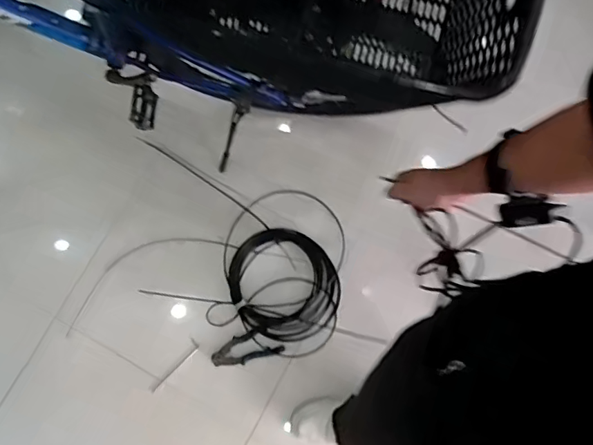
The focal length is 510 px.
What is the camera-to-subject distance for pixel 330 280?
1348 mm

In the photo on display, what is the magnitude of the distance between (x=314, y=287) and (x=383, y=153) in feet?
1.378

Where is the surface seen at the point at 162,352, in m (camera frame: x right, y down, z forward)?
(-0.353, 0.342, 1.328)

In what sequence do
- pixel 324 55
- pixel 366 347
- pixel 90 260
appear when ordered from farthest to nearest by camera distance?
pixel 90 260 > pixel 366 347 > pixel 324 55

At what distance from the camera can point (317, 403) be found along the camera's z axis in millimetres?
1272

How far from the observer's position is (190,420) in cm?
132.3

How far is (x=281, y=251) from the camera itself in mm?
1355

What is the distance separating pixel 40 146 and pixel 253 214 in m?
0.615

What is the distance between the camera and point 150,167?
1393 millimetres

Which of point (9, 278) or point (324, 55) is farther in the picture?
point (9, 278)

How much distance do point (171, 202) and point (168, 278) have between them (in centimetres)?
20.8

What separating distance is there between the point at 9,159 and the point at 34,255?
0.934 ft

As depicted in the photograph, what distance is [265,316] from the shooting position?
1.313m

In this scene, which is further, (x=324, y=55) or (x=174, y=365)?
(x=174, y=365)

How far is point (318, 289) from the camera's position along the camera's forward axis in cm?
134.0

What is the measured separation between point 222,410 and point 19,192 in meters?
0.820

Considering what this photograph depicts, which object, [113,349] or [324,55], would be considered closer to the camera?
[324,55]

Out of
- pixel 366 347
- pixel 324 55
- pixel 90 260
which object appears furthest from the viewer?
pixel 90 260

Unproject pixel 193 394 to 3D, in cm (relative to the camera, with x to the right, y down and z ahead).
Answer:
(-26.9, 44.9, 131.9)

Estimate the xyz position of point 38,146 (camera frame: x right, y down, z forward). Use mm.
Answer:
(-710, -210, 1392)

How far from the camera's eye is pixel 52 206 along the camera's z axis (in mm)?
1409

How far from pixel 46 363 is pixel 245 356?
51.3 centimetres

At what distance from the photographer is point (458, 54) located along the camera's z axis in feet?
1.994
